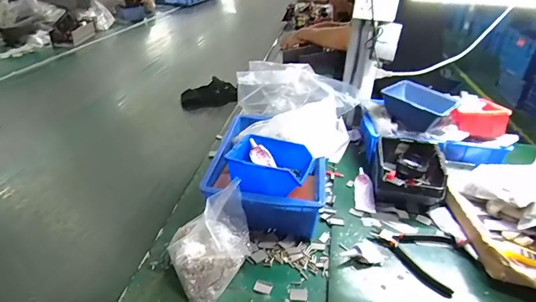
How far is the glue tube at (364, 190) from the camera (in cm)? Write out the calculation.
Opposite edges: (360, 167), (367, 212)
Physical size across the line of sight: about 9.2 cm
Apparent size = sqrt((367 - 360)^2 + (212 - 167)^2) = 46 px
Focal length: about 350 px
Depth = focal length * physical size / apparent size = 350 * 9.2 / 46 = 70.0 cm
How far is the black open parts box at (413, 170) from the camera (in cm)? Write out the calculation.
Opposite edges: (370, 175), (447, 175)
Physical size across the line of sight: about 15.3 cm
Apparent size = 447 - 370 = 77 px
Depth = focal length * physical size / apparent size = 350 * 15.3 / 77 = 69.5 cm
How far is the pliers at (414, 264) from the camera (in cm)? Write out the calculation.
Opposite edges: (375, 232), (449, 298)
Physical size across the line of sight: about 16.3 cm
Apparent size = sqrt((449 - 375)^2 + (298 - 232)^2) = 99 px
Depth = focal length * physical size / apparent size = 350 * 16.3 / 99 = 57.6 cm
